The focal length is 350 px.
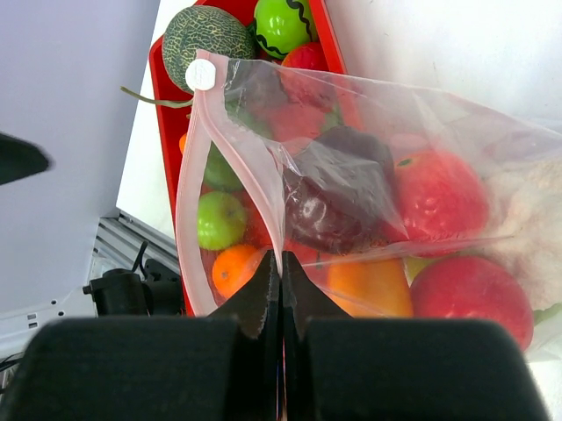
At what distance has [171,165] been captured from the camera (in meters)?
0.49

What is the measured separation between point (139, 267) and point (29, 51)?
41.5 cm

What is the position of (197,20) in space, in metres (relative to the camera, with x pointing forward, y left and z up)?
(0.401, 0.103, 0.228)

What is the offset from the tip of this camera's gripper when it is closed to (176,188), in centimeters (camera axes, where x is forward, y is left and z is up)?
(33.5, 15.1, 5.6)

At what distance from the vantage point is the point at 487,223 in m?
0.29

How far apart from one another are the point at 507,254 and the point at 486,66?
18.4 cm

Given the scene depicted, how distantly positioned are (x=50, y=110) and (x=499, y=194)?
717 mm

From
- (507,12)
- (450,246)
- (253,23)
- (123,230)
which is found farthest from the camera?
(123,230)

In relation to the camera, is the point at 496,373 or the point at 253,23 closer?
the point at 496,373

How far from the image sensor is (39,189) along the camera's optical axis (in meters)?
0.65

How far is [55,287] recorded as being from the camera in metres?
0.72

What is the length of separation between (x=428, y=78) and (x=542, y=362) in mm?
291

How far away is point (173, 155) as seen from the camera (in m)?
0.50

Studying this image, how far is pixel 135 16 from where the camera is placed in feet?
2.25

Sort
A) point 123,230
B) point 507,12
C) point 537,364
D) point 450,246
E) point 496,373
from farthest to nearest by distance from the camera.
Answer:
1. point 123,230
2. point 507,12
3. point 537,364
4. point 450,246
5. point 496,373

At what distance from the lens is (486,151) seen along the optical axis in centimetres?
32.3

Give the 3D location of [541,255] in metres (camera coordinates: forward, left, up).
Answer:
(0.289, -0.218, -0.035)

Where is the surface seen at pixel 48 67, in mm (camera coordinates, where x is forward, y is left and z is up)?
(599, 415, 260)

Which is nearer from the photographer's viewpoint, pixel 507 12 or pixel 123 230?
pixel 507 12

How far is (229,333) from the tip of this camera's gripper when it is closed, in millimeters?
113

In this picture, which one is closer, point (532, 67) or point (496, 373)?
point (496, 373)

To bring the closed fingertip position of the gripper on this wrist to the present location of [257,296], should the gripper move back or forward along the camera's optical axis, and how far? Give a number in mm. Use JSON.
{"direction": "back", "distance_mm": 55}

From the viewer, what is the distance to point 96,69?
65.9 cm

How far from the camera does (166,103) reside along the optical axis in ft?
1.64

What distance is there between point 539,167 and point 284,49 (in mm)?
294

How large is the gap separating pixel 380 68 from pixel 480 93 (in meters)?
0.11

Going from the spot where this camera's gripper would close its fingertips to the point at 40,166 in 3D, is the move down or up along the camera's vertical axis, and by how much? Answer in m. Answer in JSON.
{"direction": "up", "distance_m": 0.044}
